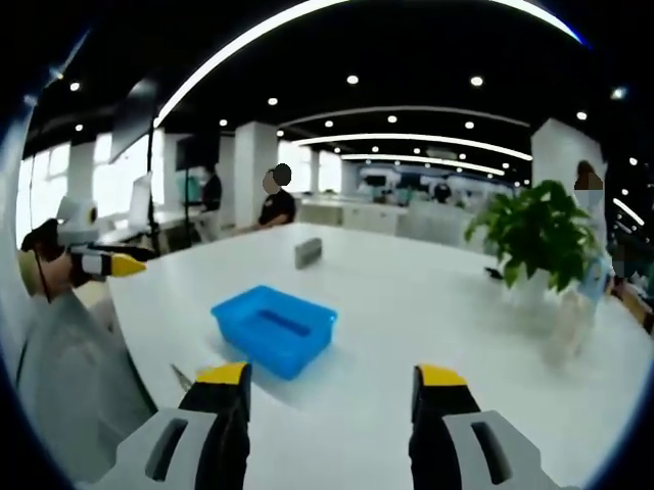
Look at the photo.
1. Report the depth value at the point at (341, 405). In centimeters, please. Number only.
22
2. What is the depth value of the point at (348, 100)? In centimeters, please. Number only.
283
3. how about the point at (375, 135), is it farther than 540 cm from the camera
No.
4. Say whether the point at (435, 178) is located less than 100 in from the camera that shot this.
No.
